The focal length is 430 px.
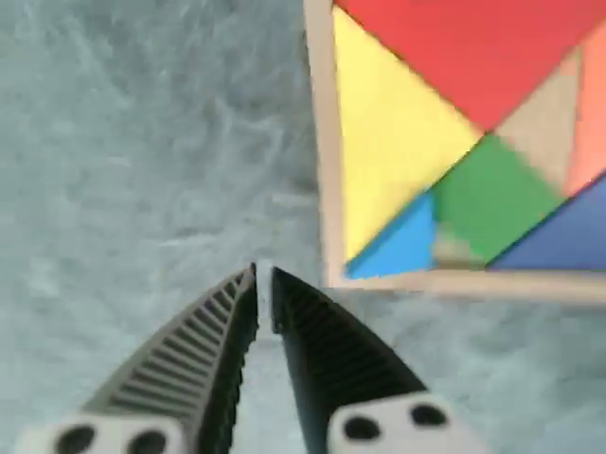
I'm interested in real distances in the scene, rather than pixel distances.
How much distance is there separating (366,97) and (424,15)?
3.1 cm

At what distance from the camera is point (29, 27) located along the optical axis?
6.74 inches

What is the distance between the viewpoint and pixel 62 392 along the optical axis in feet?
0.80

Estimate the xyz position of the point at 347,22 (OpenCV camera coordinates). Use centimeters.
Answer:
(1.8, -6.7, 14.6)

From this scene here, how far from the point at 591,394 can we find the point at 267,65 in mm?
182

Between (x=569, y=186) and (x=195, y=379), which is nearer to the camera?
(x=195, y=379)

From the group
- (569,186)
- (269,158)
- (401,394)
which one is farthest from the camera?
(269,158)

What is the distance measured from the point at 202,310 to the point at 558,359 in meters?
0.15

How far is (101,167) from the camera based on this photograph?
188 millimetres

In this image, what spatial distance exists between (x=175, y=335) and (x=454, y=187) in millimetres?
110

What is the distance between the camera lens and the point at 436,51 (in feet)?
0.47

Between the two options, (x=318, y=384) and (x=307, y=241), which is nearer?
(x=318, y=384)

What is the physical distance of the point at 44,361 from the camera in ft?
0.77

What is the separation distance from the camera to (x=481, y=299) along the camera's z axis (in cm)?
17.1

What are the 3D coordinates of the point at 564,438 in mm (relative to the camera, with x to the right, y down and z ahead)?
(114, 91, 180)

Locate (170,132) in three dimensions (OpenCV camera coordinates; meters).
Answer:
(-0.052, -0.038, 0.182)

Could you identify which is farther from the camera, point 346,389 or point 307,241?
point 307,241

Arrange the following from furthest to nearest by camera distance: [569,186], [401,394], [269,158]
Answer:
[269,158], [569,186], [401,394]

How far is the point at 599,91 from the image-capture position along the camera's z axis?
136 mm

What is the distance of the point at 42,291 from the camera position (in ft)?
0.72

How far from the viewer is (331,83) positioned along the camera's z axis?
0.501ft

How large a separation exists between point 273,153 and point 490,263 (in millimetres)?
94

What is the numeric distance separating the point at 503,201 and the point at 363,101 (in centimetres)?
6.1
